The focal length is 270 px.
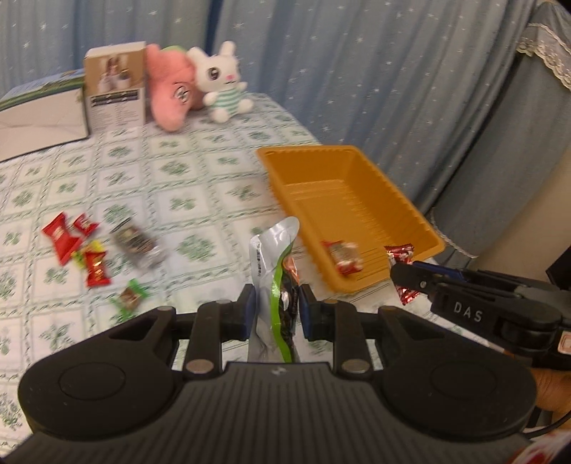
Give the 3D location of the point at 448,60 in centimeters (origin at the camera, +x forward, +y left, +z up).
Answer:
(76.8, -69.4, 67.3)

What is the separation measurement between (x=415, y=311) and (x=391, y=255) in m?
0.195

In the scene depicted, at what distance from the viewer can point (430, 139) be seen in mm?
1004

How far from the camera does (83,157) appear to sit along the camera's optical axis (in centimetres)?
40.9

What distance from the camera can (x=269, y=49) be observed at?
69.6 centimetres

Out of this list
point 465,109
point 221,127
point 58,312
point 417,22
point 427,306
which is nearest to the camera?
point 58,312

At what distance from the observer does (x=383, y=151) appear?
1144 mm

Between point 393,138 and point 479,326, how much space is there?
3.793 ft

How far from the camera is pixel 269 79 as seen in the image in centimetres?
78.8

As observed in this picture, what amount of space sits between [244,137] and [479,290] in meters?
0.521

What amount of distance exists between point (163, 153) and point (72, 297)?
0.309 meters

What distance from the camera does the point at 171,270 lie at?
0.309 m

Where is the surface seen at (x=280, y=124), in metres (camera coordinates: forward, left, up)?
(0.631, -0.006, 0.250)

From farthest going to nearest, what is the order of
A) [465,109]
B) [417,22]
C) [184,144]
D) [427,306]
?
[465,109], [417,22], [184,144], [427,306]

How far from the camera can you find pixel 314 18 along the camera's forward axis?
0.651 m

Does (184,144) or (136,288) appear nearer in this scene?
(136,288)

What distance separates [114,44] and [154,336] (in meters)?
0.879

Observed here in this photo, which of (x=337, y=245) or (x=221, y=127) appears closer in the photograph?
(x=337, y=245)

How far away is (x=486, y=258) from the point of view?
116.9 cm

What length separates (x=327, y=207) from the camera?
1.488ft

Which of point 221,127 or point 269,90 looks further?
point 269,90

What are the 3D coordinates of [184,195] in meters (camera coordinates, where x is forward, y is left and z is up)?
(0.397, 0.145, 0.047)

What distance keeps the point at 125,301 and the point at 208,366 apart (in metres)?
0.251
